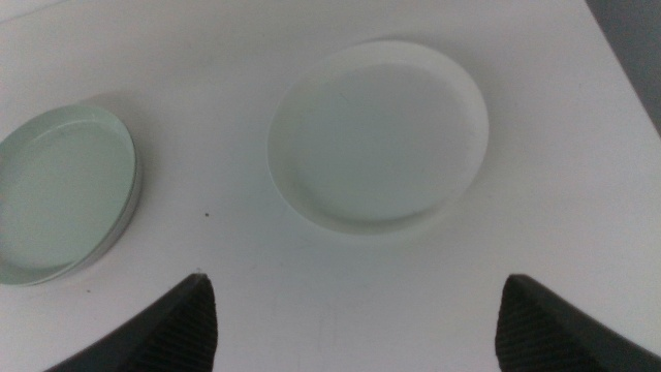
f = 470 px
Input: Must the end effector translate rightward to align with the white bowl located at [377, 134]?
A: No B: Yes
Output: B
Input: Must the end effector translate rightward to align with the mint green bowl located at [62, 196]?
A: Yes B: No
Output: B
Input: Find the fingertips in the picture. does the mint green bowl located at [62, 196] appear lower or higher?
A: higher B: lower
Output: A
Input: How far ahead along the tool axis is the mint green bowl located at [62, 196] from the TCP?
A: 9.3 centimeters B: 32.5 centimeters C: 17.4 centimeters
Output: B
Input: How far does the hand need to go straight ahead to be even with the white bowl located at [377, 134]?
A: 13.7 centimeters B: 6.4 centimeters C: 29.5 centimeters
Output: C
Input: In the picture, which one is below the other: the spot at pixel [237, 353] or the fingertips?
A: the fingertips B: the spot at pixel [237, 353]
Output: B
